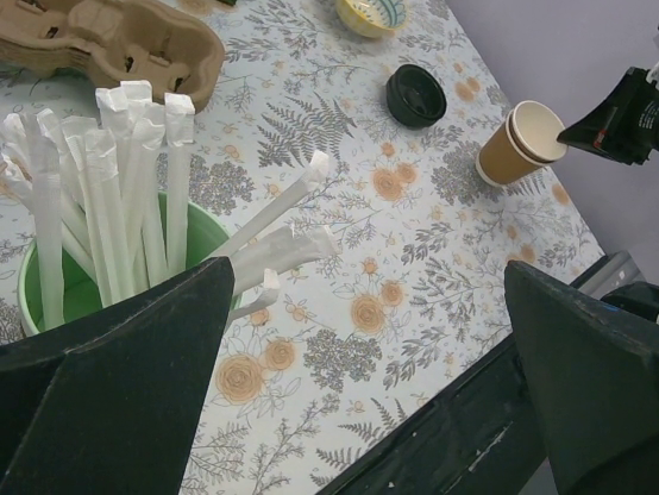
The brown pulp cup carrier at (60, 24) is located 421 millimetres from the end effector's fingertips.
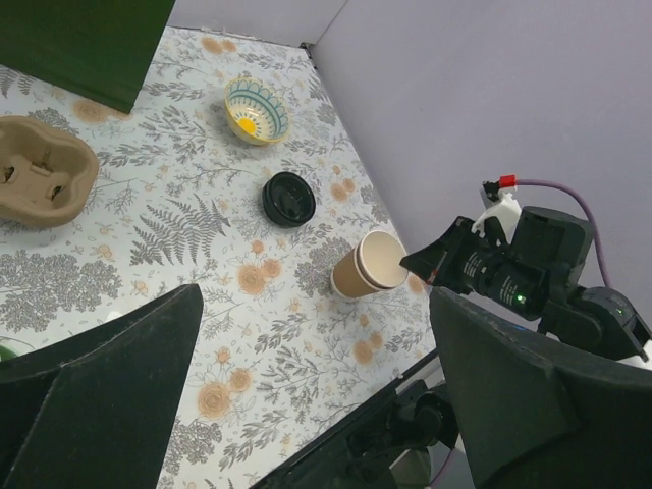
The brown pulp cup carrier at (48, 167) is located 434 millimetres from the end effector's fingertips.
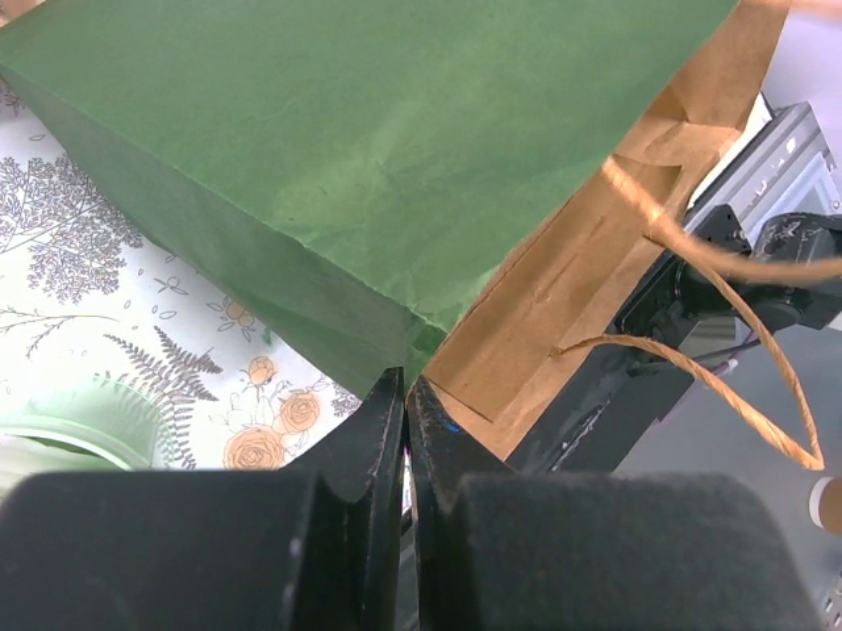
The bag at (349, 161) is located 63 millimetres from the end effector's fingertips.
